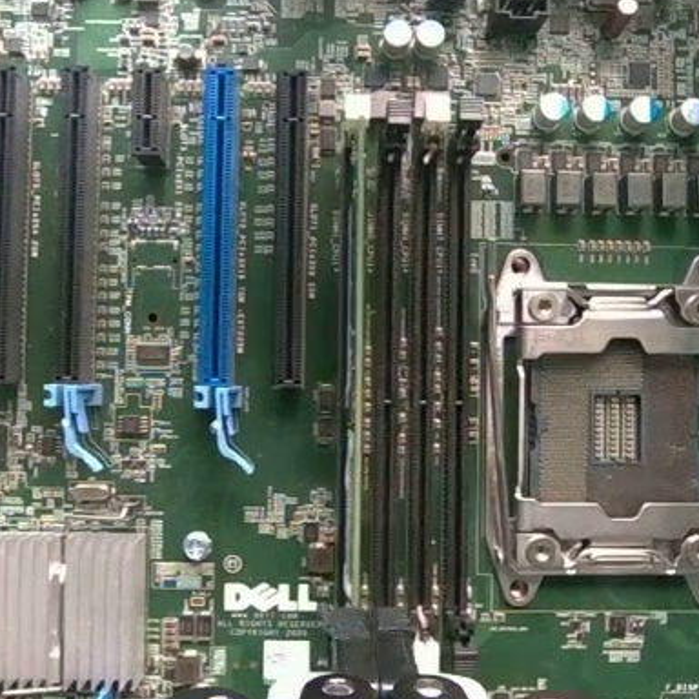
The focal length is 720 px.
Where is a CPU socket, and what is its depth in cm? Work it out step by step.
Location: (616, 421)
Edge pixels: (617, 286), (617, 574)
Span in the image = 574 - 286 = 288 px
Real span: about 8.3 cm
Depth = focal length * real span / span in the image = 720 * 8.3 / 288 = 20.8 cm
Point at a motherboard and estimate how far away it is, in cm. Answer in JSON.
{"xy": [173, 517], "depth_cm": 20.8}
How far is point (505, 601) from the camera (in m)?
0.209
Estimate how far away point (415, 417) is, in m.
0.208
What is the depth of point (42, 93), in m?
0.211
